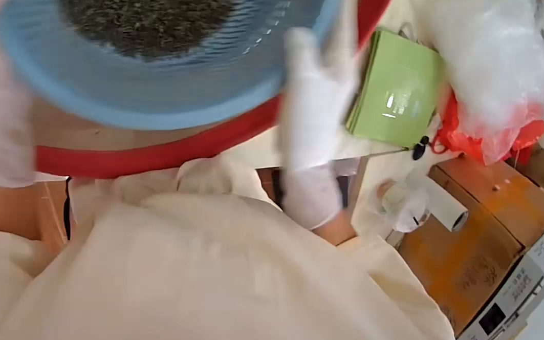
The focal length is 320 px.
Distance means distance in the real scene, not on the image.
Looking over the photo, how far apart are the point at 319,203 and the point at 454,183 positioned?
688 mm

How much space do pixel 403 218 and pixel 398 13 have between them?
450mm

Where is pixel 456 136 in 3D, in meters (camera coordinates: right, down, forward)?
(0.528, -0.071, 0.777)

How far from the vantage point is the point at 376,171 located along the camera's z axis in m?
0.785

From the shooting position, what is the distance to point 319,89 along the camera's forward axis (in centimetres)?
24.3

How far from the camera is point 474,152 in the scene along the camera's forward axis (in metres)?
0.788

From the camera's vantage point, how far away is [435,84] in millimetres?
691

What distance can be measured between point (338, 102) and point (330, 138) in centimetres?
3.0

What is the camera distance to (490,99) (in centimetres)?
64.8

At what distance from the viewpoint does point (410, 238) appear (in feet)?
3.125

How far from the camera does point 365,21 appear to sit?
39.1 cm

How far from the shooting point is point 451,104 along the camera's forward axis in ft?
2.394

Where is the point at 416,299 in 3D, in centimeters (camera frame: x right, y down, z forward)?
(13.1, 11.4, 23.8)

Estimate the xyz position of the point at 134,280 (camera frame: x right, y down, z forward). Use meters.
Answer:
(-0.096, 0.085, 0.206)

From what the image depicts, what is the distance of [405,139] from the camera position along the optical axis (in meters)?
0.734
